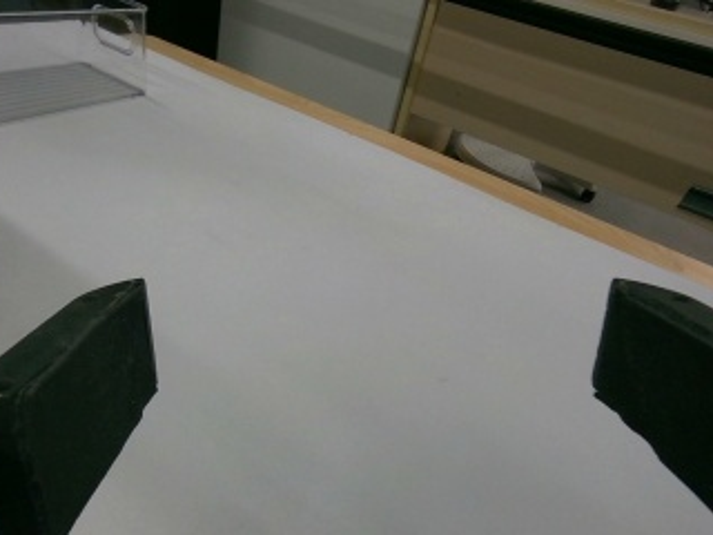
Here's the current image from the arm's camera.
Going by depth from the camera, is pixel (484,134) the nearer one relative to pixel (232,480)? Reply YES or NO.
NO

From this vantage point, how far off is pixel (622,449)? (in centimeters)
22.1

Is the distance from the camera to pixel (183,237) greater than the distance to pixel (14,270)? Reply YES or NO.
YES

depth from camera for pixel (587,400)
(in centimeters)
24.1

